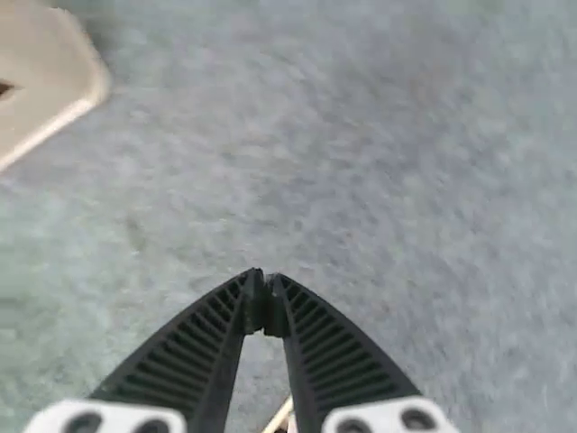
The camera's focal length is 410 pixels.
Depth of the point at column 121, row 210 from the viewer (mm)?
Maybe 275 mm.
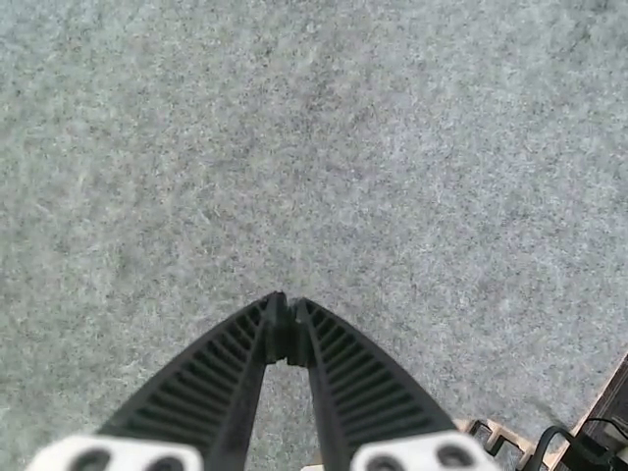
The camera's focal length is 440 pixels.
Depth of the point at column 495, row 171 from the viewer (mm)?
Maybe 225 mm.
